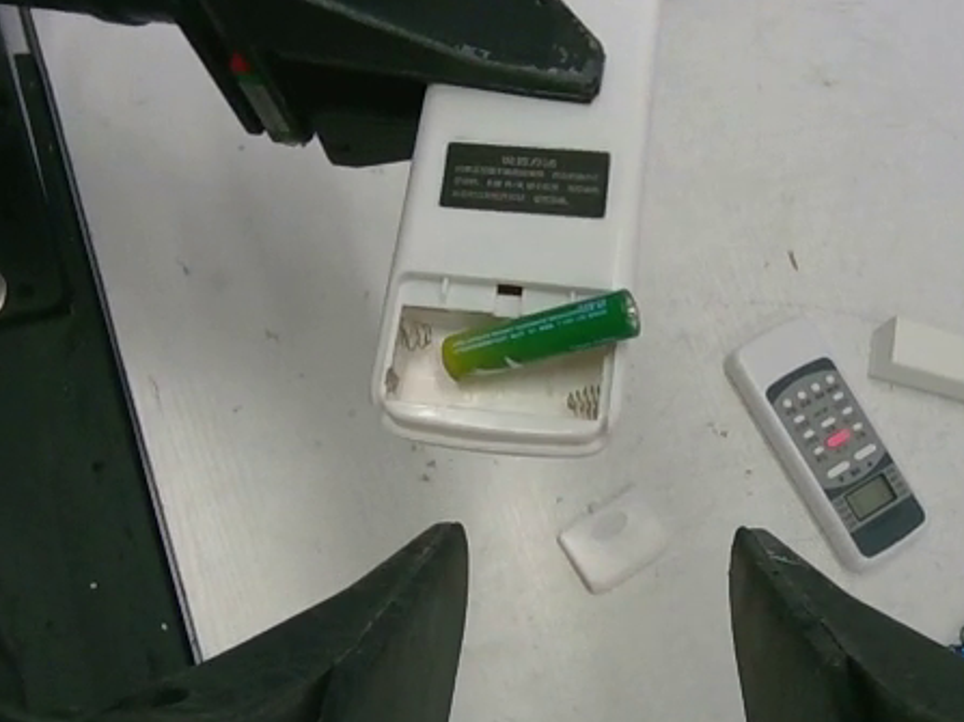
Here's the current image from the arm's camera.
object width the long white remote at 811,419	5.1 centimeters
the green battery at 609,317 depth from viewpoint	17.4 centimeters
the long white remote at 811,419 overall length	13.0 centimeters
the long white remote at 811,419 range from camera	44.0 centimeters
